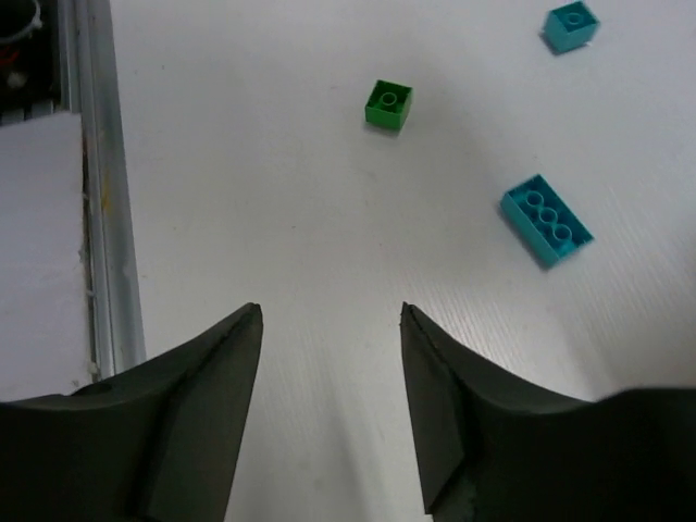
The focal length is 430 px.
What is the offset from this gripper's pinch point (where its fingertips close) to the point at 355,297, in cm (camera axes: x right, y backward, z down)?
(1.1, -17.3, 0.6)

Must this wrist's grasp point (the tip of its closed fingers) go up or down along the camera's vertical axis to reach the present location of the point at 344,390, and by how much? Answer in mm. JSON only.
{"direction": "down", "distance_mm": 70}

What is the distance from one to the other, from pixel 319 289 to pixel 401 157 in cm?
13.4

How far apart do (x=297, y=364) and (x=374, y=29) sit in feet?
1.072

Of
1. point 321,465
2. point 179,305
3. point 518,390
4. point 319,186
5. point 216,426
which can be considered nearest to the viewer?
point 518,390

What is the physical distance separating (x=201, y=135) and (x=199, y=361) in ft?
1.131

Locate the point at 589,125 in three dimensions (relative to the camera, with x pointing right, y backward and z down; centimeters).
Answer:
(20.4, -35.5, -12.0)

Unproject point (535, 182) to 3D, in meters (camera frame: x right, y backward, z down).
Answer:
(0.142, -0.320, -0.065)

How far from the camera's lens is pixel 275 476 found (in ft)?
0.934

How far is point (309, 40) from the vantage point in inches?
16.41

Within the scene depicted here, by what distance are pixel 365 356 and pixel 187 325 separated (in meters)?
0.139

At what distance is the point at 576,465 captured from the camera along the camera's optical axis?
0.045m

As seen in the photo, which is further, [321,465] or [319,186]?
[319,186]

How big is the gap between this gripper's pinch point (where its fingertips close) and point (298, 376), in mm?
171

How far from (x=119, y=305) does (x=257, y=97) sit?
222mm

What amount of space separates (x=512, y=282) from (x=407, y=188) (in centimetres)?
11.1

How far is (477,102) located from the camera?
37.3 centimetres

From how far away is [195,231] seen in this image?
0.355m

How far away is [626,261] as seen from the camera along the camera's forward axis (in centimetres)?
31.3

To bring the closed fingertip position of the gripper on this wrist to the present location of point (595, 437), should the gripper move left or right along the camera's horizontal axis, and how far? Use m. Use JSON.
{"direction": "right", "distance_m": 0.030}

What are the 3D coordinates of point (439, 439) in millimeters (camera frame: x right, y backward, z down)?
(20, -91, 37)

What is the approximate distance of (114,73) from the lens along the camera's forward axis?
428mm

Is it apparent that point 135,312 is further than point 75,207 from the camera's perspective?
No

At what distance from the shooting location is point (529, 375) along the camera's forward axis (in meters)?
0.292

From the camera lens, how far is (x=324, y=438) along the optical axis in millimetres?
290

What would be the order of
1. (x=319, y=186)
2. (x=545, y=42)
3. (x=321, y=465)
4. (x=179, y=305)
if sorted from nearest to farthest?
(x=321, y=465) < (x=179, y=305) < (x=319, y=186) < (x=545, y=42)
